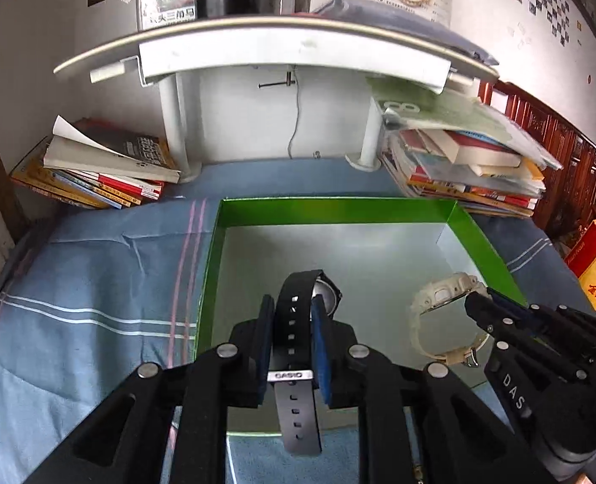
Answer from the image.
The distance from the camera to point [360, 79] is 40.6 cm.
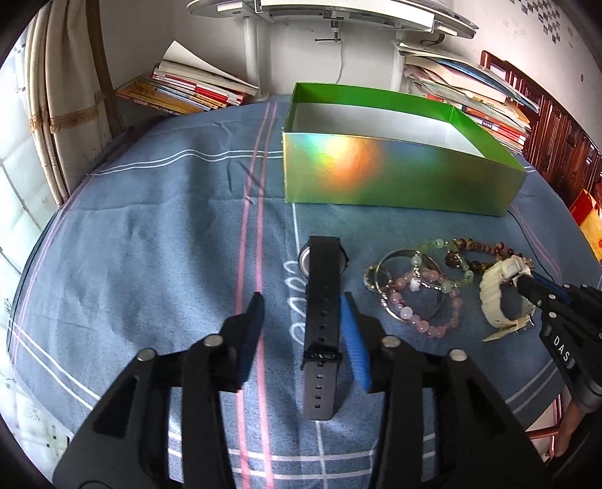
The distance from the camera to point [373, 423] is 10.0 cm.
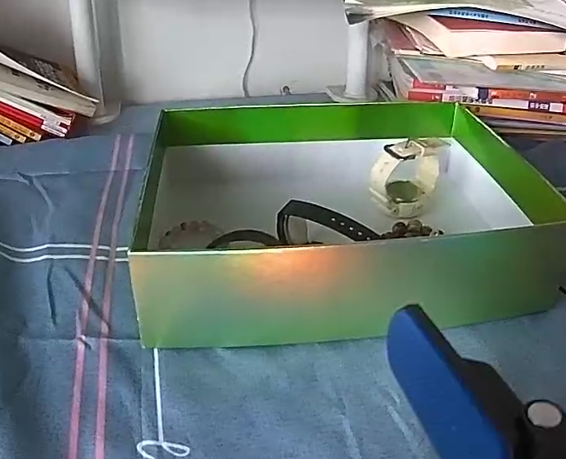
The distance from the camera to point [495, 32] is 44.6 cm.
